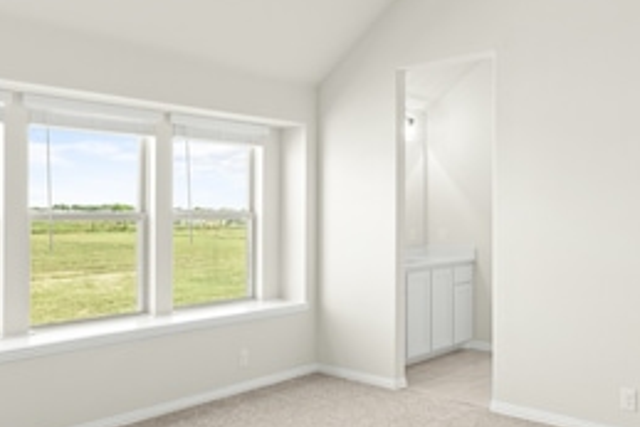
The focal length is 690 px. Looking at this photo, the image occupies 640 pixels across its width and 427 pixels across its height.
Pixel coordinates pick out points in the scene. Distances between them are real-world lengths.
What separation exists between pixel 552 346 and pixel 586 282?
47 centimetres

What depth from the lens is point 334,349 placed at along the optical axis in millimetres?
5503

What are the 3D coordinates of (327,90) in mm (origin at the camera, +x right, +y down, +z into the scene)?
(73, -1000, 5518)

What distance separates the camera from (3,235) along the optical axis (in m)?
4.16

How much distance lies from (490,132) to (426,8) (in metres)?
2.09

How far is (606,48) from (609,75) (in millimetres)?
162

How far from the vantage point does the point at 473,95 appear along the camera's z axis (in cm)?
669

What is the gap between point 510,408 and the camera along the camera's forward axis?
4428mm

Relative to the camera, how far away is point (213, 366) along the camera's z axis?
15.9 ft

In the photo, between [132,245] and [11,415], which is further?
[132,245]

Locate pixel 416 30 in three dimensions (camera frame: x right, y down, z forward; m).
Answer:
(0.70, -1.32, 4.90)

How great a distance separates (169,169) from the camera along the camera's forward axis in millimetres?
4966

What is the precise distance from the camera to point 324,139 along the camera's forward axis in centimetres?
555

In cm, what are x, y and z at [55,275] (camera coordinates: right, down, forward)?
(-166, 38, 448)

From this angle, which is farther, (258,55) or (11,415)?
(258,55)

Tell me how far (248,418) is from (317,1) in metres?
2.79

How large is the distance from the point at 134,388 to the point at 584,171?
307 centimetres

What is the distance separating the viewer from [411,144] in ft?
23.2

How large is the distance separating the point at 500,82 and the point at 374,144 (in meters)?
1.15

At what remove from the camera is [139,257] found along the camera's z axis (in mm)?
4955
